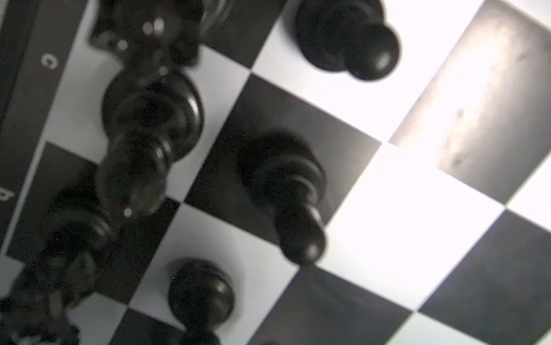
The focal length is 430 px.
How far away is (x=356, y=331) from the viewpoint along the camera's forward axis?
0.385ft

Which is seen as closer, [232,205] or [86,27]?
[86,27]

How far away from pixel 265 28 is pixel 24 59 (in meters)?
0.047

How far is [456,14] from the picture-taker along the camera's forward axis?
83mm

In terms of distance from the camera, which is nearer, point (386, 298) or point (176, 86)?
point (176, 86)

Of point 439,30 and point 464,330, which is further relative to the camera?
point 464,330

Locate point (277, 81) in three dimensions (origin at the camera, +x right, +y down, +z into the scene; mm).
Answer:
(0, -17, 84)

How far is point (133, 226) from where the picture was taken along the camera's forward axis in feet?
0.313

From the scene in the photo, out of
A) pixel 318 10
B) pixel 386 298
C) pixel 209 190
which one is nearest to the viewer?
pixel 318 10

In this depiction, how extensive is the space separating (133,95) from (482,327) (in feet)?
0.332

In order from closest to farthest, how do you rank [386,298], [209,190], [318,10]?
1. [318,10]
2. [209,190]
3. [386,298]

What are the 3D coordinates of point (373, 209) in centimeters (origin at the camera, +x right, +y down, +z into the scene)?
(2.0, 0.7, 10.1)

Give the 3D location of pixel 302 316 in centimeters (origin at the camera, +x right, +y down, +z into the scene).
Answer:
(0.5, 3.3, 11.3)

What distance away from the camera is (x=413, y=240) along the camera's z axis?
10.6 cm

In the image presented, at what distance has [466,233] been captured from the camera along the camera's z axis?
0.107 meters

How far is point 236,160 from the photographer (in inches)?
3.57

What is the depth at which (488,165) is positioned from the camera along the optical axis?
0.099 metres

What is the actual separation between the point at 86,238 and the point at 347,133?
58mm

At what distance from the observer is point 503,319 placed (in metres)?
0.120

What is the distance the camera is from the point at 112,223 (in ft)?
0.301

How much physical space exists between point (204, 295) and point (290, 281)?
21 mm

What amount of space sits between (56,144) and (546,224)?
0.356 feet

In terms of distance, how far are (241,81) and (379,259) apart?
2.05 inches
